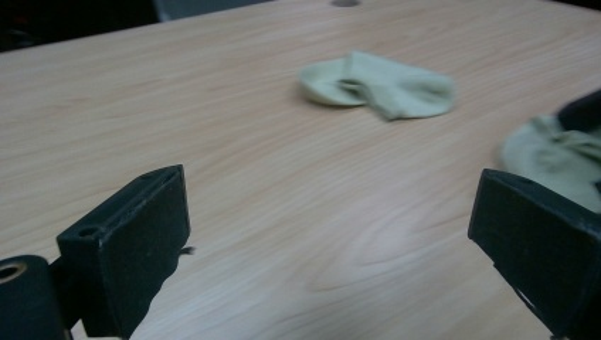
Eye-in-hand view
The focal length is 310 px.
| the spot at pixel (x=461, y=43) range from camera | 14 inches |
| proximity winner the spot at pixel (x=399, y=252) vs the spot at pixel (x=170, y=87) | the spot at pixel (x=399, y=252) |
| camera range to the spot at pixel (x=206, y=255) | 7 inches |
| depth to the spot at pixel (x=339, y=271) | 6 inches |
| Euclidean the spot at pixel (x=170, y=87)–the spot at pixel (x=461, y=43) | 13 inches |
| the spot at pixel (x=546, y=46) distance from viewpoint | 14 inches |
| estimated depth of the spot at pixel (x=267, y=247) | 7 inches |
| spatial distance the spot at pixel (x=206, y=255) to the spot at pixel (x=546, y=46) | 17 inches |
